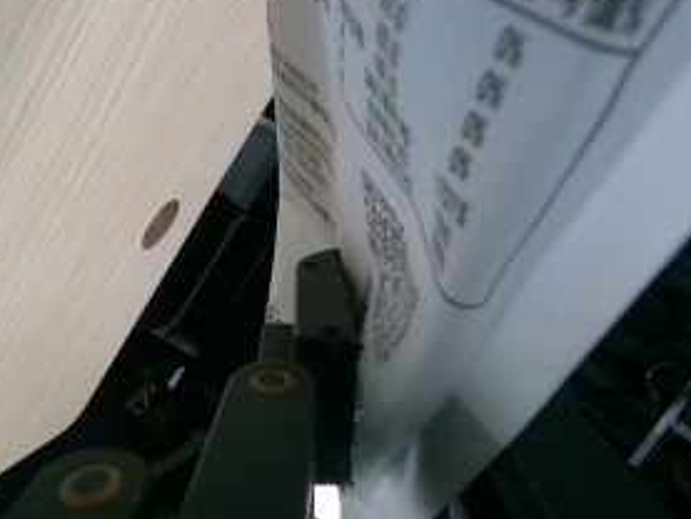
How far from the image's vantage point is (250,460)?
0.059 m

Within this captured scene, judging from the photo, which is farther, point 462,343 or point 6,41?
point 6,41

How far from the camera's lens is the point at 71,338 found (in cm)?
41.2

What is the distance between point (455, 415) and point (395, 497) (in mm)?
22

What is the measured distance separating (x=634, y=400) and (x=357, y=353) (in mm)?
1809

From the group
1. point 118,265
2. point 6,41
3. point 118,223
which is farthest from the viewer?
point 118,265

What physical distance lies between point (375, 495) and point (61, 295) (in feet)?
1.087

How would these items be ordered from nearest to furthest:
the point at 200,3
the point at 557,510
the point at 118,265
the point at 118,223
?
the point at 557,510
the point at 200,3
the point at 118,223
the point at 118,265

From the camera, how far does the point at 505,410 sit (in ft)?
0.199

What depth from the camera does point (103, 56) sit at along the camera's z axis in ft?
0.815

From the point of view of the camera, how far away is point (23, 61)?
0.205 m

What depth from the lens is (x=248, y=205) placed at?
1.437 metres

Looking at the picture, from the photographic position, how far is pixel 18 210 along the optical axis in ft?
0.849

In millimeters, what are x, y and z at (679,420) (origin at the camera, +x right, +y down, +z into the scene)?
(958, 462, 1605)

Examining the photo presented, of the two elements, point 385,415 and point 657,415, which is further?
point 657,415

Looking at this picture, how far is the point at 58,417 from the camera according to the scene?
500 millimetres

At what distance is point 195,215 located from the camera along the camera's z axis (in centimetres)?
52.1

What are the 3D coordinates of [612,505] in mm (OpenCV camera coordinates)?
(27, 25, 55)

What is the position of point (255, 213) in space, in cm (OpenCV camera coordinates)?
(-23.5, -12.0, 140.4)

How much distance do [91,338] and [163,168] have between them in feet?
0.573

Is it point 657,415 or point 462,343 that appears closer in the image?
point 462,343

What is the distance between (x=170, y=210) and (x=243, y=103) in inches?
4.32

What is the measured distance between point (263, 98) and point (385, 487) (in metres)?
0.456
